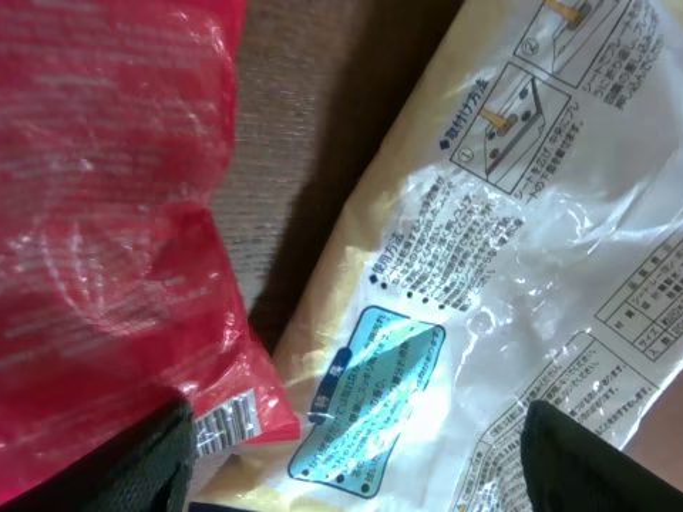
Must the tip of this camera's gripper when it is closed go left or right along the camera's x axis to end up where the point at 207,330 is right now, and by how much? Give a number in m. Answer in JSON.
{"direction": "left", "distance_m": 0.030}

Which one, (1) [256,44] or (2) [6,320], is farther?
(1) [256,44]

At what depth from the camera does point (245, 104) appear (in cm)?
12.3

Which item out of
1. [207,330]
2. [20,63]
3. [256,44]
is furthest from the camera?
[256,44]

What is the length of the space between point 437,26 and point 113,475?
0.480 feet

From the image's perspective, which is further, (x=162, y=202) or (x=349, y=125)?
(x=349, y=125)

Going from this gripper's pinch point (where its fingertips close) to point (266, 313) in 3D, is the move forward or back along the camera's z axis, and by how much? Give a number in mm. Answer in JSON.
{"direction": "forward", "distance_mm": 50}

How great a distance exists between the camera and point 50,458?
8.6 cm

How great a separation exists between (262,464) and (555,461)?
0.284 feet

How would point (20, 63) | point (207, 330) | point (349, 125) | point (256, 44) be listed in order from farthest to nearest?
1. point (349, 125)
2. point (256, 44)
3. point (207, 330)
4. point (20, 63)

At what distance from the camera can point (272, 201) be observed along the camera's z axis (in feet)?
0.445

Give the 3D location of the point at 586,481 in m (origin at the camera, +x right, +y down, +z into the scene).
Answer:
(0.037, 0.034, 0.068)

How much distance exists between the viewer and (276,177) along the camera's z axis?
0.134 meters

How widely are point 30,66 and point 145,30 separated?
0.056 feet

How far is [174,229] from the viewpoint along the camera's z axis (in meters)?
0.086

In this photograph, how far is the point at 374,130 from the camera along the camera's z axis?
145 mm

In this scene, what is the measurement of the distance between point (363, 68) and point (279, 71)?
0.027 meters

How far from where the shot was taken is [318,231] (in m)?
0.146

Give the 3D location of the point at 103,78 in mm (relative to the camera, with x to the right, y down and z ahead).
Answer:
(-37, -27, 72)

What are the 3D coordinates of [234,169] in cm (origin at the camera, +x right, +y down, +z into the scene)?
(-2.9, -2.4, 12.7)

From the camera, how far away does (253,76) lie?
122mm

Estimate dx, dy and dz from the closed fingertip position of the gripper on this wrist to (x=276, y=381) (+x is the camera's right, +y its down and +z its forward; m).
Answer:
(-0.019, -0.002, 0.024)

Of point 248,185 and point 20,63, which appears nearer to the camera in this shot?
point 20,63

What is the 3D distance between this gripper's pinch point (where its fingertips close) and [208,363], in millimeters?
33

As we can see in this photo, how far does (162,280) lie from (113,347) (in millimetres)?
15

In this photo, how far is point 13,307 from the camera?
0.248ft
